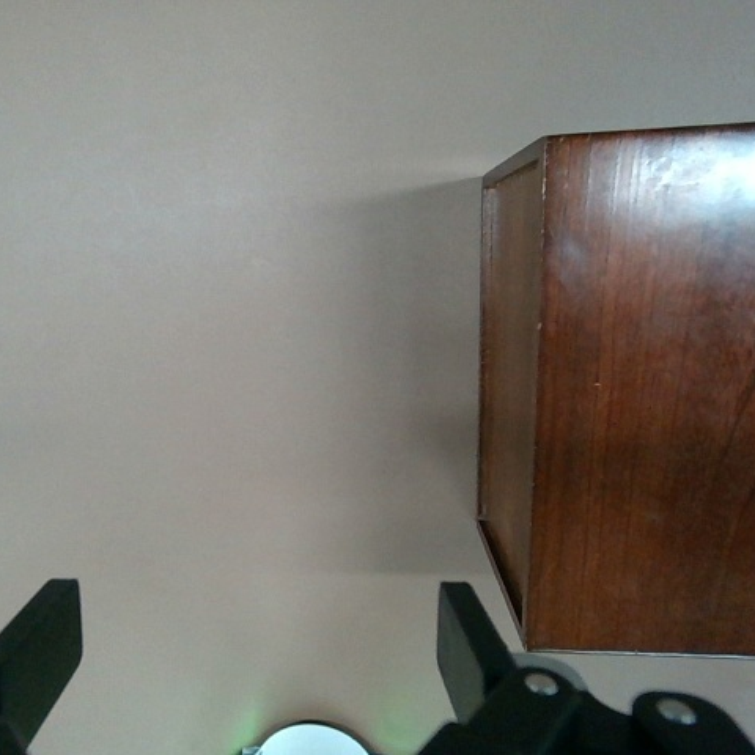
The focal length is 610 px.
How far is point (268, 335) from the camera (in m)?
0.616
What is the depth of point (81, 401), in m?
0.655
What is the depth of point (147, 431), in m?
0.653
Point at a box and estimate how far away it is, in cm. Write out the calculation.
Pixel: (656, 395)
Edge pixels: (636, 132), (636, 648)
Apparent span = 648 − 132 = 516 px
Physical span ≈ 33.5 cm
Distance = focal length × physical span ÷ apparent span = 610 × 33.5 ÷ 516 = 39.6 cm
